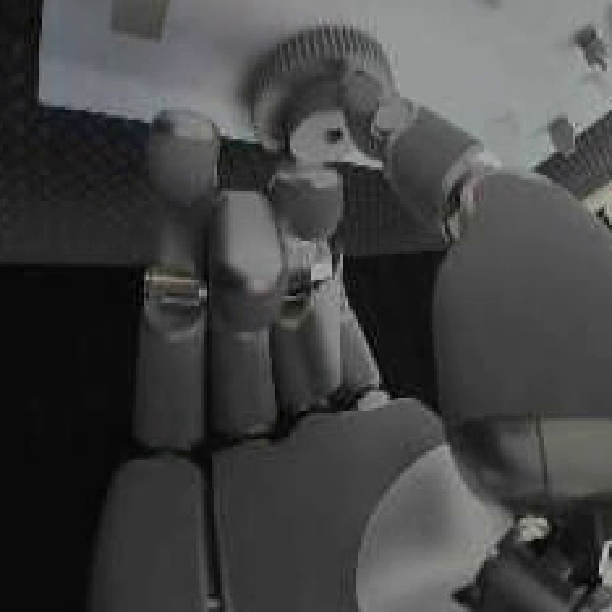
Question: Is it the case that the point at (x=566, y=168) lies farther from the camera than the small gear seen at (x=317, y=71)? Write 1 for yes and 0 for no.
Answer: 1

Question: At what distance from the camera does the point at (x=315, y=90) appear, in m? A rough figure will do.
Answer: about 0.11m

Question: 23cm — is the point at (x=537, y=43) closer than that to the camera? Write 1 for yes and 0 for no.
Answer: 1

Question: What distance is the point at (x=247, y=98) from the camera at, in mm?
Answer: about 132mm

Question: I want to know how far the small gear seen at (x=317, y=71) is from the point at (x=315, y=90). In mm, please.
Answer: about 5mm

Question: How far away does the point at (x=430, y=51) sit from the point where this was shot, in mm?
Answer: about 126mm

